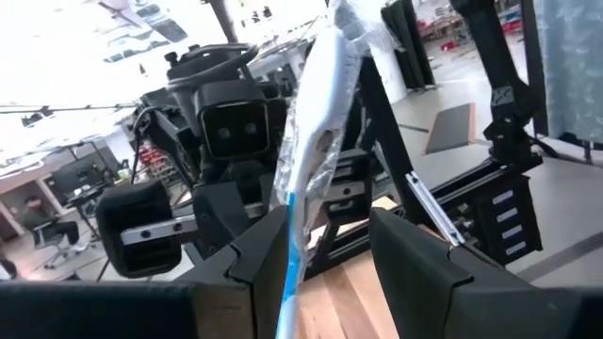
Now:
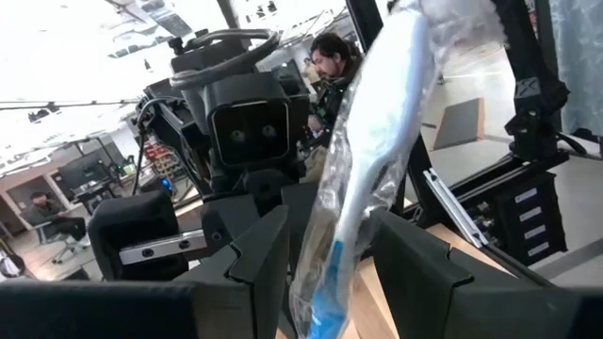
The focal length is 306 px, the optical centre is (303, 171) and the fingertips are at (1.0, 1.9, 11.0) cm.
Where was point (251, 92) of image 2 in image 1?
[234, 94]
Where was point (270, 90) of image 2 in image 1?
[251, 93]
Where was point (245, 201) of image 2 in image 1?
[229, 188]
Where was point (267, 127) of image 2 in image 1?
[249, 125]
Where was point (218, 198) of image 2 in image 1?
[206, 185]
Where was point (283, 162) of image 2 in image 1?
[263, 155]
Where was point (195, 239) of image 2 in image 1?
[187, 222]
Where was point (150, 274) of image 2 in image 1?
[148, 256]
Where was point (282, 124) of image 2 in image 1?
[262, 123]
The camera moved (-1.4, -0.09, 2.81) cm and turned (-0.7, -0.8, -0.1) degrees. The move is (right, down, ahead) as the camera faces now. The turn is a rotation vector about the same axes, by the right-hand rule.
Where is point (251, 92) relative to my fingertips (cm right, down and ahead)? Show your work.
Match in image 1: (234, 94)
Lens distortion: small, but there's too little parallax to triangulate reliably
Depth ≈ 17.4 cm
Right of the camera = (x - centre x) · depth / focal length = (251 - 303) · 17.4 / 306 = -3.0 cm
Down from the camera = (y - centre y) · depth / focal length = (92 - 171) · 17.4 / 306 = -4.5 cm
From the fingertips = (right, down, depth) - fingertips = (-3.0, -4.5, 17.4) - (1.0, 1.9, 11.0) = (-4.0, -6.4, 6.4) cm
Between the fingers? no
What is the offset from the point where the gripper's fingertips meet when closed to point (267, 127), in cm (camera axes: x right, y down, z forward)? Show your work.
Match in image 1: (249, 125)
Lens distortion: small, but there's too little parallax to triangulate reliably
Depth ≈ 18.2 cm
Right of the camera = (x - centre x) · depth / focal length = (267 - 303) · 18.2 / 306 = -2.1 cm
Down from the camera = (y - centre y) · depth / focal length = (127 - 171) · 18.2 / 306 = -2.6 cm
From the fingertips = (right, down, depth) - fingertips = (-2.1, -2.6, 18.2) - (1.0, 1.9, 11.0) = (-3.1, -4.5, 7.2) cm
Between the fingers? no
